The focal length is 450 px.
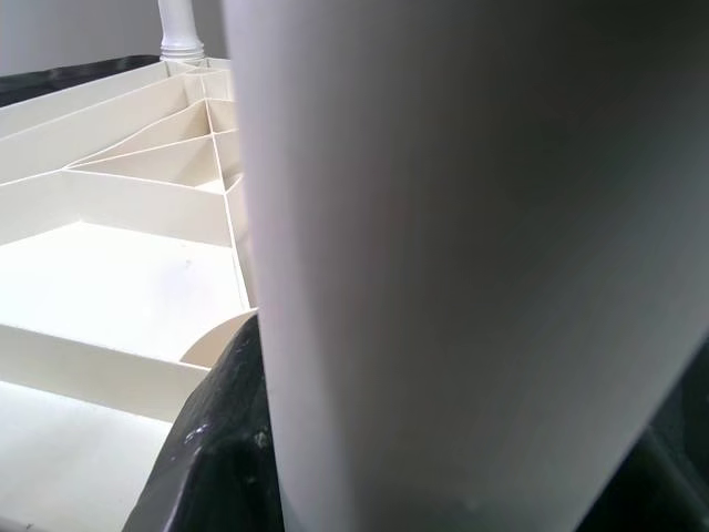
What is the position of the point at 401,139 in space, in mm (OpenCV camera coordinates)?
(4, -11, 41)

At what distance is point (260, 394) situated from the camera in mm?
63

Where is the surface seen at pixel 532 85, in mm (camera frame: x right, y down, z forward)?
(15, -15, 38)

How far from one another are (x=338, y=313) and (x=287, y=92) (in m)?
0.024

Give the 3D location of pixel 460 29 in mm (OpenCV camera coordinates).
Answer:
(9, -19, 36)

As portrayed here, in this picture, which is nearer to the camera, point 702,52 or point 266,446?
point 702,52

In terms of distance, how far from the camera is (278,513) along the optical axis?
61mm

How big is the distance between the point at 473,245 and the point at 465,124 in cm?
1.2

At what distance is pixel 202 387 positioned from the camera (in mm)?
65

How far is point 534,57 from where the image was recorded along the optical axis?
37 millimetres

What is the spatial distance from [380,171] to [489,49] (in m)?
0.014

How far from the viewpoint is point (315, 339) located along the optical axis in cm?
5.3

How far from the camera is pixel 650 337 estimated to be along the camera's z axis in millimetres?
50

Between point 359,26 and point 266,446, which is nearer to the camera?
point 359,26

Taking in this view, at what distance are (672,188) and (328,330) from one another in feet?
0.123

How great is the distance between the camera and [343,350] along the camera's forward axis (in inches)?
2.07

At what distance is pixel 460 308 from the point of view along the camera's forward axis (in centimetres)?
4.7

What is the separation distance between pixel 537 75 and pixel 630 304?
0.026m

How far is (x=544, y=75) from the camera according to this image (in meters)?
0.037
